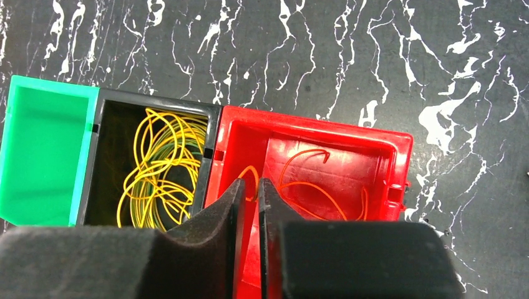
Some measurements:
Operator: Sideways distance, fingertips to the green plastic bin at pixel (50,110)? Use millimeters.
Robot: Left: 226 millimeters
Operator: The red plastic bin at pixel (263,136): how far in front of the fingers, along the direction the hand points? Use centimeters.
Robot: ~8.1 centimeters
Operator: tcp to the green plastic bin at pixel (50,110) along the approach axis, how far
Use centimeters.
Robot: ~14.4 centimeters
